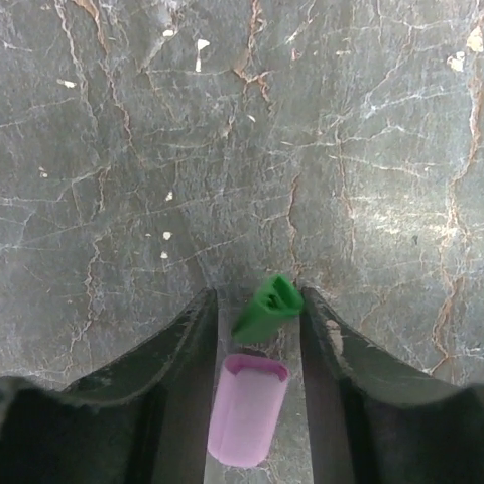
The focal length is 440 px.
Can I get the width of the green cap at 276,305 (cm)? 1.4 centimetres.
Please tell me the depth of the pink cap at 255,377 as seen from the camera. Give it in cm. 14.4 centimetres.
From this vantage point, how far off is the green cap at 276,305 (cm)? 14.6 centimetres.
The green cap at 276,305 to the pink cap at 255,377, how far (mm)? 25 millimetres.
